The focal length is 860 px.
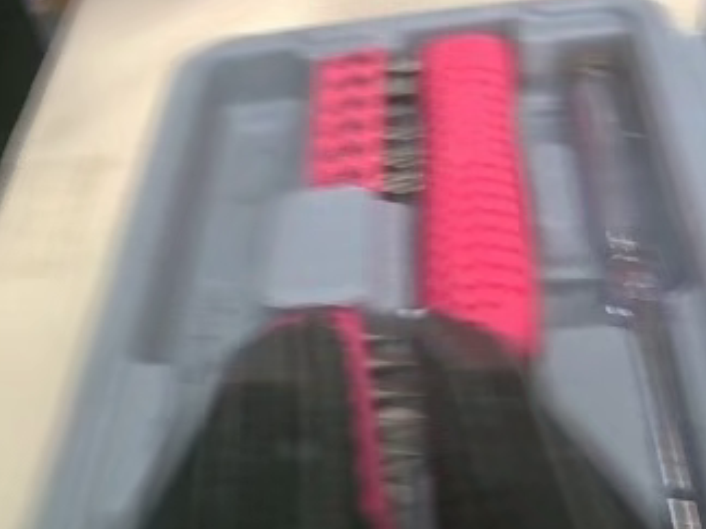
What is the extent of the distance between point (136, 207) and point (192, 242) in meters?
0.016

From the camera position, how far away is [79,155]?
0.234 m

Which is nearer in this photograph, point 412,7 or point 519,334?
point 519,334

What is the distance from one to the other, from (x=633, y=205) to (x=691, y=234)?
0.052 feet

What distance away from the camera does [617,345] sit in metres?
0.146

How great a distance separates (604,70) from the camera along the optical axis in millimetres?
196

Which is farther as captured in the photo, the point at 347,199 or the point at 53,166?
the point at 53,166

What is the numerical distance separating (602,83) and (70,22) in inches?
7.06

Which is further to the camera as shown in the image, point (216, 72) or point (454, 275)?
point (216, 72)

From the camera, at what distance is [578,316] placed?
0.158 meters

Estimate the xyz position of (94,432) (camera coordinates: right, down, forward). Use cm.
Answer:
(-4.5, 2.9, 14.8)

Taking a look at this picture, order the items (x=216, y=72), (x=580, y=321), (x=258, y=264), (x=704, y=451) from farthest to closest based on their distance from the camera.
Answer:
(x=216, y=72)
(x=258, y=264)
(x=580, y=321)
(x=704, y=451)

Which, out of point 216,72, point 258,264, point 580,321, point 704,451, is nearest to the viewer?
point 704,451

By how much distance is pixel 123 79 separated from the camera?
25.4 cm

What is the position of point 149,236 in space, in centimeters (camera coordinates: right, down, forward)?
(-4.3, -0.6, 17.6)

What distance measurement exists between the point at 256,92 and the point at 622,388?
12.5cm

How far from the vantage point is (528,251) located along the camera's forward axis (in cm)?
16.1

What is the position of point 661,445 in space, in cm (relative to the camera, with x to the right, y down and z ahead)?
(4.7, 2.8, 13.5)

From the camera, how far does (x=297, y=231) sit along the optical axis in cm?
17.0

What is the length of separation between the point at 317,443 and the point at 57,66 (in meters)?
0.231

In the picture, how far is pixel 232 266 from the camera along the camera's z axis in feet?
0.608

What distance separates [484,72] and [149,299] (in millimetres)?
91

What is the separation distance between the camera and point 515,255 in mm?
161
